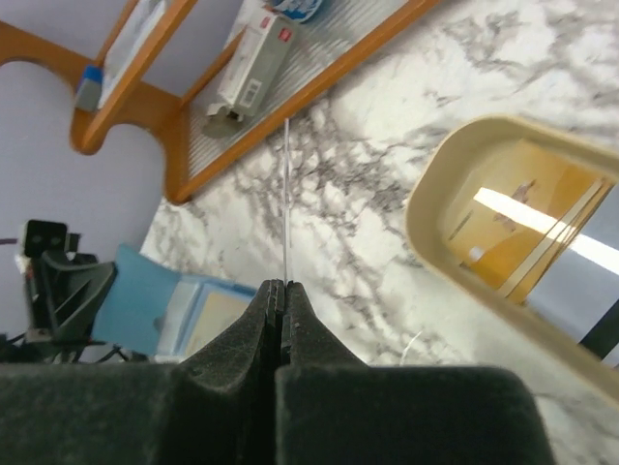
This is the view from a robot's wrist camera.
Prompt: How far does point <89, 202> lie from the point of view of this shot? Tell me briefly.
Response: 71.7 centimetres or so.

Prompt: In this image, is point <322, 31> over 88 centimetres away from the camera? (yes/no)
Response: No.

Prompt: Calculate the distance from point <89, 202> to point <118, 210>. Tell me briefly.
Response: 5.0 centimetres or so.

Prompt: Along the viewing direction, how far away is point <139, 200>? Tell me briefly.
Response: Roughly 76.1 centimetres.

